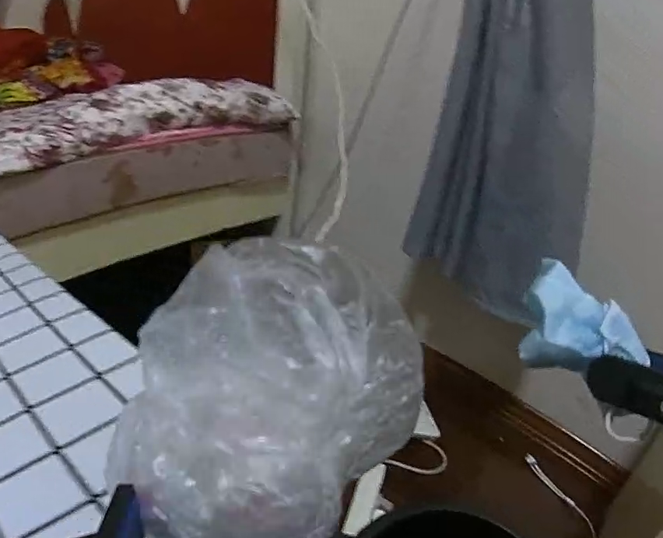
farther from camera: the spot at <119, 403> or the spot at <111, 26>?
That would be the spot at <111, 26>.
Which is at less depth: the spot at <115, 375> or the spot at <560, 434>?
the spot at <115, 375>
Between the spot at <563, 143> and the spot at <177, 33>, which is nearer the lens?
It looks like the spot at <563, 143> is nearer.
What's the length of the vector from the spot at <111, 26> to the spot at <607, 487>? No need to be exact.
Straight line: 1823 millimetres.
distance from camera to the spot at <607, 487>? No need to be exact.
About 787 millimetres from the camera.
